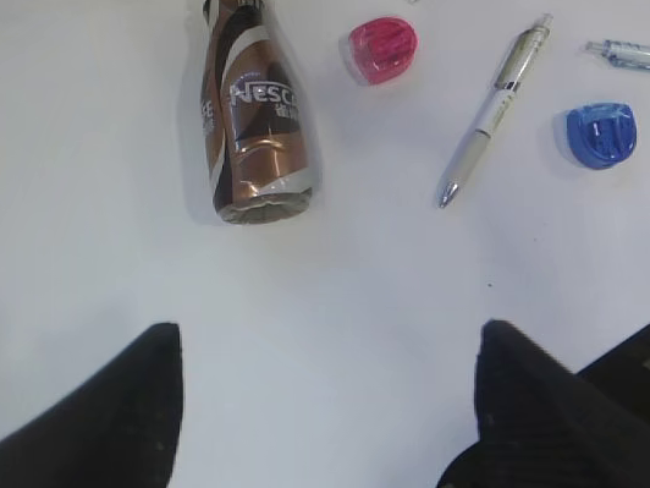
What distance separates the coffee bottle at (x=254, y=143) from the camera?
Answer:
0.330 metres.
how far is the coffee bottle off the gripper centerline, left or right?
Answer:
Should be 0.039 metres to the left.
